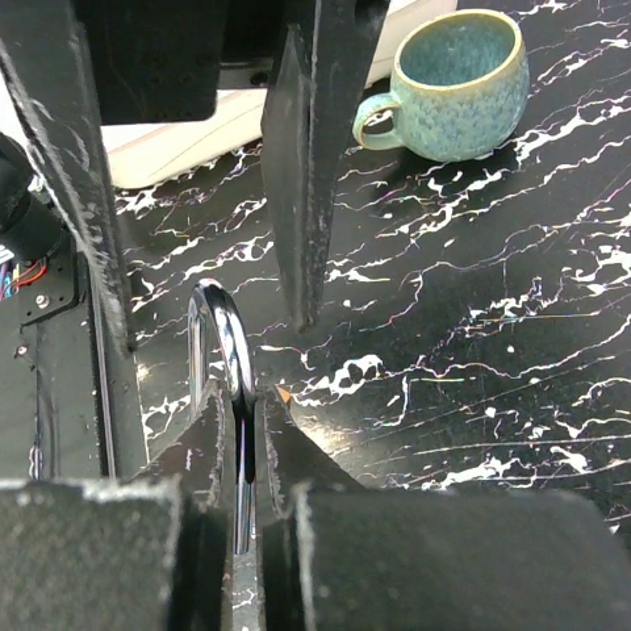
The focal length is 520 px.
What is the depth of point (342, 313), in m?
0.420
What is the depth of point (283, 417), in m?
0.114
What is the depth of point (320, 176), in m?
0.127
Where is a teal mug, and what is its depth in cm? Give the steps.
Position in the image: (455, 99)
Edges: (392, 73), (526, 96)
Apparent span = √((526 - 392)² + (96 - 73)²) = 136 px
Actual span ≈ 10.5 cm
Depth = focal length · actual span / apparent span = 520 · 10.5 / 136 = 40.1 cm
